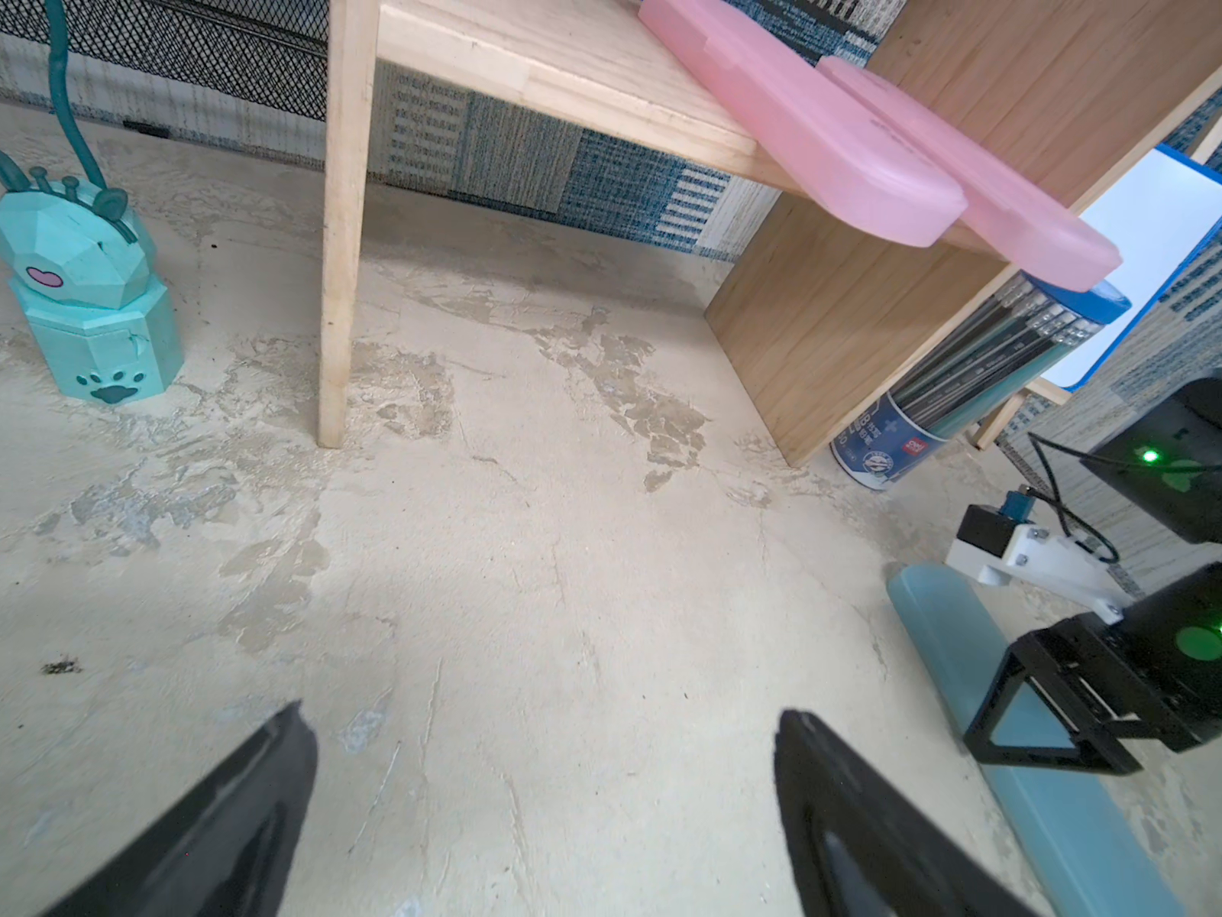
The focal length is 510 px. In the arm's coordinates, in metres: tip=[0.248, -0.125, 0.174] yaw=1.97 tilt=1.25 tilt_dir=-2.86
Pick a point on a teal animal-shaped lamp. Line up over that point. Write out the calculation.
Teal animal-shaped lamp: pixel (72, 240)
Going straight down, the gripper lands at: (417, 858)
Gap right in the picture ~ -0.197 m
Gap up in the picture ~ 0.187 m
Picture right, in the arm's axes = (cos(yaw), sin(yaw)) = (cos(1.97), sin(1.97)) = (-0.389, 0.921)
Picture up, in the arm's axes = (-sin(yaw), cos(yaw)) = (-0.921, -0.389)
Move = gap right * picture right + gap up * picture up = -0.197 * (-0.389, 0.921) + 0.187 * (-0.921, -0.389) = (-0.096, -0.254) m
Goal = tip + move = (0.248, -0.125) + (-0.096, -0.254) = (0.152, -0.379) m
Length of the move = sqrt((-0.096)**2 + (-0.254)**2) = 0.272 m
Lined up before the move (within 0.02 m)? 0.272 >= 0.02, so no
